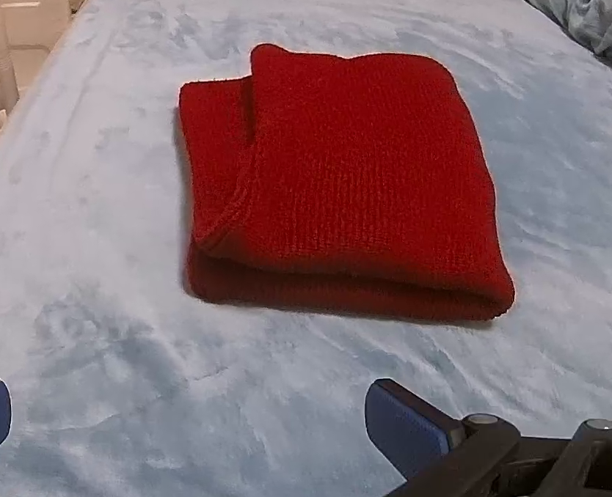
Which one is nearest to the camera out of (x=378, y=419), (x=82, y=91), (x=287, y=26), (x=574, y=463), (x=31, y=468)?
(x=574, y=463)

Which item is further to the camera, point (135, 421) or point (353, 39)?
point (353, 39)

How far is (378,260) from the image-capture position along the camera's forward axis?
0.38 m

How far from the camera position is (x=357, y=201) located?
40.3 cm

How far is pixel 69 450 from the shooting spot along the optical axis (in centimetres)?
29.0

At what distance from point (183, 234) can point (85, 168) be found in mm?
122

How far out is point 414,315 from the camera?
0.41 metres

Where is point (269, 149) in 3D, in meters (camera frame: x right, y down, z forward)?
(-0.027, -0.077, 0.420)

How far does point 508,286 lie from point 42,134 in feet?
1.47

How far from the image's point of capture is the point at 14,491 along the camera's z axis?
0.27 meters

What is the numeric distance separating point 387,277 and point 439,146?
0.14 m

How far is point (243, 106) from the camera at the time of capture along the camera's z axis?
508 millimetres

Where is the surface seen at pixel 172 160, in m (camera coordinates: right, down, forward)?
(-0.121, -0.081, 0.483)

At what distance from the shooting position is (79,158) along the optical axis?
0.47 m

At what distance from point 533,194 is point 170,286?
40.4 centimetres

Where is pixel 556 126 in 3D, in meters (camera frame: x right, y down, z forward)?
(0.349, -0.162, 0.678)

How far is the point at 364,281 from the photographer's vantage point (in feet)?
1.32

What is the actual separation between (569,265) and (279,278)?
1.004ft

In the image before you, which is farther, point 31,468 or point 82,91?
point 82,91

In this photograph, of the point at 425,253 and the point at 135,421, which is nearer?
the point at 135,421

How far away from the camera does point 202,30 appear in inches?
26.38

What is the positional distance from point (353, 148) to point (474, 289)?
0.15m

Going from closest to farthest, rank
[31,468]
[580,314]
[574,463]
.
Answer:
1. [574,463]
2. [31,468]
3. [580,314]
